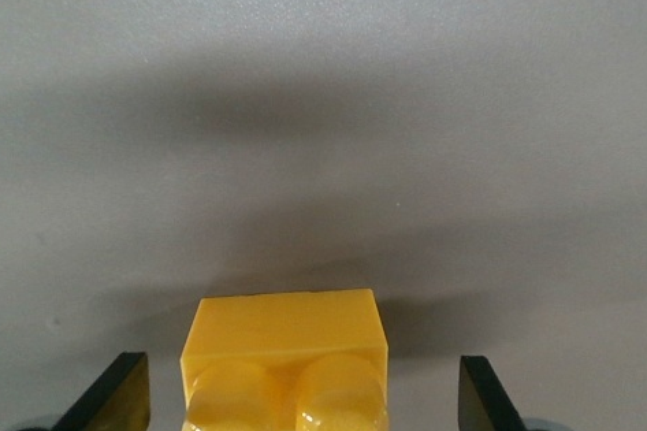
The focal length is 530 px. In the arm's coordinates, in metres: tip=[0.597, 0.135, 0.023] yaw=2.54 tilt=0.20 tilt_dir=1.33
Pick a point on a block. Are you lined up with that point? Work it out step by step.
Block: pixel (275, 366)
Going straight down, the gripper lands at: (305, 355)
Error right in the picture ≈ -0.010 m
Error up in the picture ≈ -0.003 m
Picture right, in the arm's axes = (cos(yaw), sin(yaw)) = (cos(2.54), sin(2.54)) = (-0.824, 0.566)
Picture up, in the arm's axes = (-sin(yaw), cos(yaw)) = (-0.566, -0.824)
Move = error right * picture right + error up * picture up = -0.010 * (-0.824, 0.566) + (-0.003) * (-0.566, -0.824) = (0.010, -0.003) m
New position = tip + move = (0.597, 0.135) + (0.010, -0.003) = (0.607, 0.132) m
Length of the move = sqrt(0.010^2 + (-0.003)^2) = 0.010 m
Lined up (within 0.02 m)? 0.010 < 0.02, so yes
